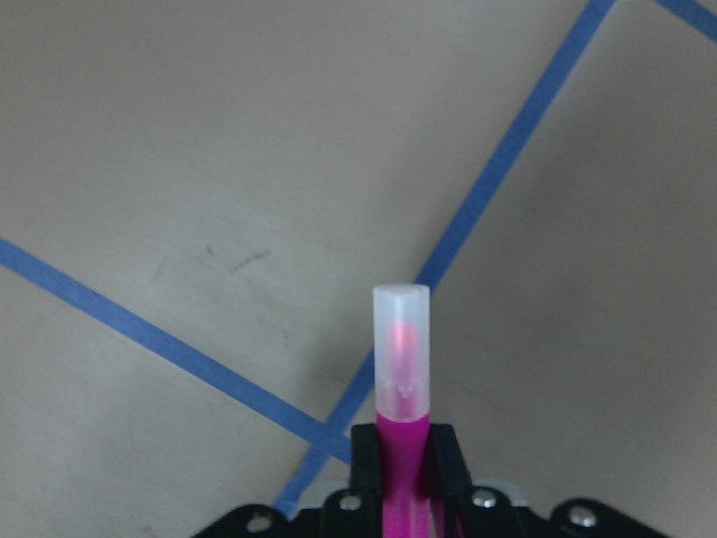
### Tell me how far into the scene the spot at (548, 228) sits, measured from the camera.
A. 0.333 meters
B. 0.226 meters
B

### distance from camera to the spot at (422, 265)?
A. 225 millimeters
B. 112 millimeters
A

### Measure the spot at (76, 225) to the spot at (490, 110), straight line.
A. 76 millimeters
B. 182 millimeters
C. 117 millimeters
B

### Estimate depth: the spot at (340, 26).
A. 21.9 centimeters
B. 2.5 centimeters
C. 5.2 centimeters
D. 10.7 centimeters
A

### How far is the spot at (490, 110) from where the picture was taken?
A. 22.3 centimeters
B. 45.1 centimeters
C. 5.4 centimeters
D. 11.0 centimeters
A

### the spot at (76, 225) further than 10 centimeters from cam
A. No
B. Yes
B

